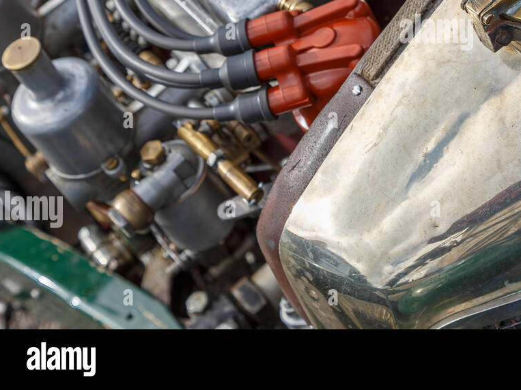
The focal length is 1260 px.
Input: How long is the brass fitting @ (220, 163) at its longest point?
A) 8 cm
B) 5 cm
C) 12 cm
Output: A)
